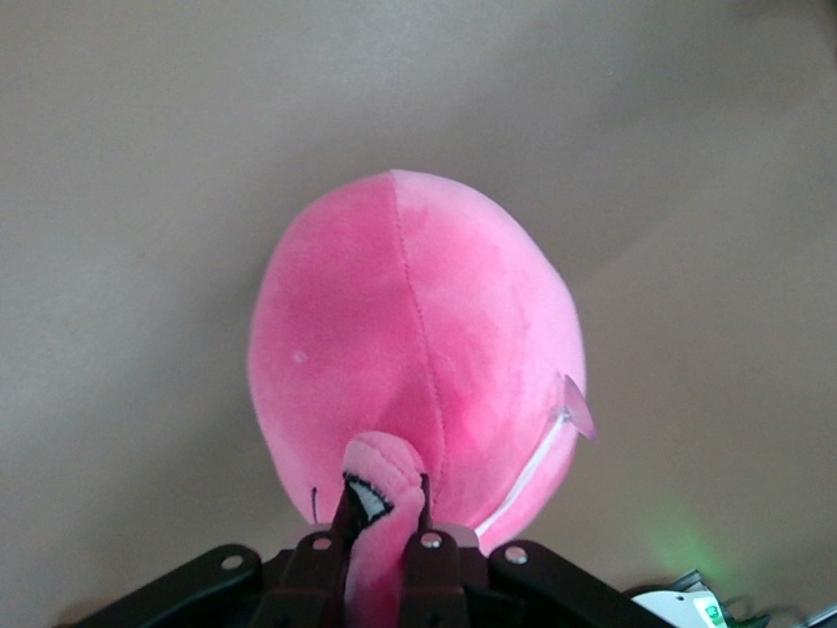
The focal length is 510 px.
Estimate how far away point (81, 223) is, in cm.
38.9
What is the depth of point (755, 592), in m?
0.65
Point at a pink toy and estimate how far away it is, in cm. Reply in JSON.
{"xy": [416, 349], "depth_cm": 15.6}
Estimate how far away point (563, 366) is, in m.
0.17
